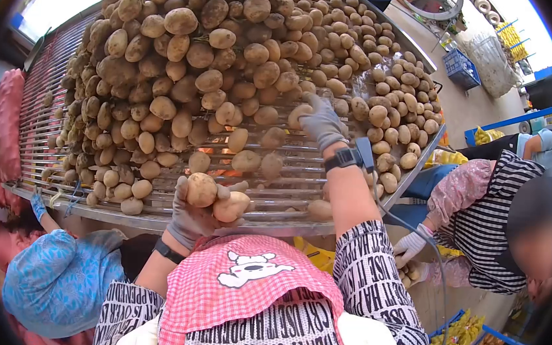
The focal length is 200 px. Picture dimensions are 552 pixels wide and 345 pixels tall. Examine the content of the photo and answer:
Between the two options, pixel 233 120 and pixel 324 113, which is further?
pixel 233 120

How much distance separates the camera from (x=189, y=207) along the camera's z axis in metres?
0.338

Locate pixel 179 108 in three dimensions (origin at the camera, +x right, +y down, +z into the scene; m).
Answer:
(-0.233, -0.156, 0.425)

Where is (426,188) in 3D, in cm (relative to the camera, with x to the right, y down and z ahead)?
(69.4, 7.1, 72.8)

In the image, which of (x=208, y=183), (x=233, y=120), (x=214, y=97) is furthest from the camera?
(x=233, y=120)

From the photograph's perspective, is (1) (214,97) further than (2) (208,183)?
Yes

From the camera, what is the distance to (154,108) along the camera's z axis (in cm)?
36.9

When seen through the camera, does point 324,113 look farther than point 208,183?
Yes

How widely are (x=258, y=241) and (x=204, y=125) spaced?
0.999 feet

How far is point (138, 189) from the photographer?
434mm

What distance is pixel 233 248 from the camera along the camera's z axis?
1.051ft

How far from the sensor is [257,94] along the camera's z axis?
48.4cm

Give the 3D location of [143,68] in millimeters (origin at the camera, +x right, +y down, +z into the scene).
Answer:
(-286, -226, 320)

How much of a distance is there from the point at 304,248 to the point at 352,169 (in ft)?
2.518

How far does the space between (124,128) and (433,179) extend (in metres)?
1.137

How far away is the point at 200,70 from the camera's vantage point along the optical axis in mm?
404

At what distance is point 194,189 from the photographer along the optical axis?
1.053ft

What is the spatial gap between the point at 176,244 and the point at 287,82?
43.8 centimetres

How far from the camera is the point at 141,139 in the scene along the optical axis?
393 mm

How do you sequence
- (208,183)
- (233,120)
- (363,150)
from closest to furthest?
(208,183)
(363,150)
(233,120)

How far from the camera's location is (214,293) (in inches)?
7.88

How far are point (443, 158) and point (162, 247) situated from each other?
1.608 meters

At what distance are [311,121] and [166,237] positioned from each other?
0.374 meters
